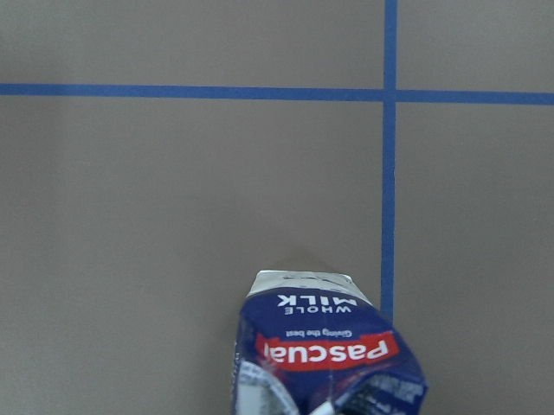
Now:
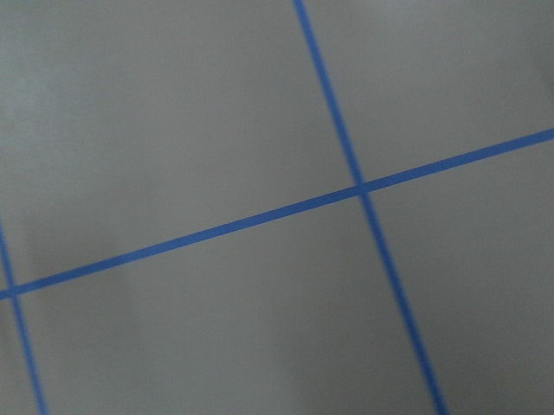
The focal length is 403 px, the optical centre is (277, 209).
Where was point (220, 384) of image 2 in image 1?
[137, 273]
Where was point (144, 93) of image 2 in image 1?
out of view
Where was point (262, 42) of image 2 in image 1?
out of view
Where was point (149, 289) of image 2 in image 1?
[78, 130]
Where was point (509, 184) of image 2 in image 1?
out of view
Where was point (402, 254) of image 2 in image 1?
[414, 177]
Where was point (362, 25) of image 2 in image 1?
out of view
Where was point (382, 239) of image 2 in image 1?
[394, 151]
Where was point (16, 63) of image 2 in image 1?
out of view
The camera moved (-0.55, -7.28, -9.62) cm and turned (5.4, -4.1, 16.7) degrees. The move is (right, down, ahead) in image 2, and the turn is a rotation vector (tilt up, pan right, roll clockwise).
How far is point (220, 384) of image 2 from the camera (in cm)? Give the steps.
Match in image 1: (137, 273)
Lens distortion: small
Corrected for the turn = (137, 273) rotated by (-5.4, 4.1, -16.7) degrees = (195, 344)
Disparity in y = 344 - 384 = -40 px
Pixels from centre = 344 - 209 = 135 px
Depth = (focal length * move down - pixels from centre * move ahead) / disparity = (403 * (-7.28) - 135 * (-9.62)) / (-40) = (-2933.84 - (-1298.7)) / (-40) = -1635.14 / (-40) = 40.9 cm
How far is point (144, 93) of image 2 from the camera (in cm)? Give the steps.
Match in image 1: out of view, so can't triangulate
Depth by eye: about 44.7 cm
